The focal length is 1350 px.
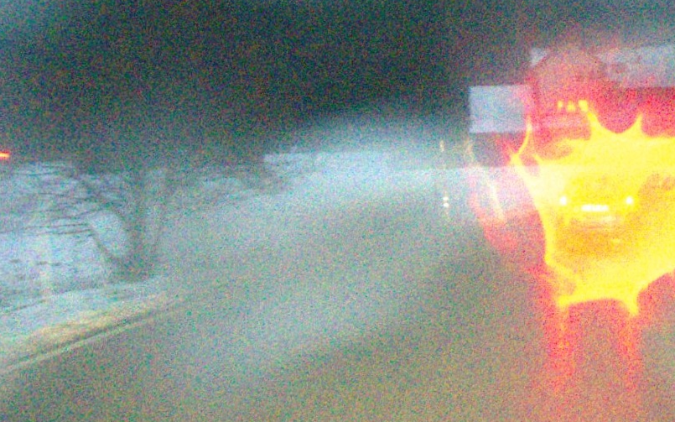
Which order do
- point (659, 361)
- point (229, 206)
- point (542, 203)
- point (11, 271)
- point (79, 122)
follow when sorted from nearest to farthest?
point (659, 361) → point (542, 203) → point (79, 122) → point (229, 206) → point (11, 271)

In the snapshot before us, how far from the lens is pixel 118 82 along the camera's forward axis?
3572 cm

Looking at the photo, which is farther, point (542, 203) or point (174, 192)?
point (174, 192)

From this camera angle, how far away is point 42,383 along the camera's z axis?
10.4 metres

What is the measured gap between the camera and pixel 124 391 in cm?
995

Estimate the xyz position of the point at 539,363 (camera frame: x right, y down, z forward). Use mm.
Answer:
(1706, 1234, 11377)

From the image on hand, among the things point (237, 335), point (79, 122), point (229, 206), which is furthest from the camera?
point (229, 206)

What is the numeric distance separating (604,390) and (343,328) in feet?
15.0

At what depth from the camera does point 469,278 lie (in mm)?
19295

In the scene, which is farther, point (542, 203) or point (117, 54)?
point (117, 54)

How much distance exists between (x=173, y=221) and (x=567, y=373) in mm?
28724

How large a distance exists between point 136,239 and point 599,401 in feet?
96.1

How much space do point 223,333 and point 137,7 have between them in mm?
23441

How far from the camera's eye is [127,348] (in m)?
12.7

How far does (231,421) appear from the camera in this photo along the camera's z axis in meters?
8.94

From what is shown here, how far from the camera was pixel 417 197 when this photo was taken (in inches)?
1446

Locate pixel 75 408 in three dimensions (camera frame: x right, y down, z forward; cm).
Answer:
(-172, 124, 928)

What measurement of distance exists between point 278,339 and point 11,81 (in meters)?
27.8

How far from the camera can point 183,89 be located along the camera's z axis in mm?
38040

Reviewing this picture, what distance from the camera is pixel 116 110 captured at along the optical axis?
35.8m

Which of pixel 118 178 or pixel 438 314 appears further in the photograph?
pixel 118 178

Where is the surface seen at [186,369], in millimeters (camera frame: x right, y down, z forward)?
(-1231, 1245, 11470)

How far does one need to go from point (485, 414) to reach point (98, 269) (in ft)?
124
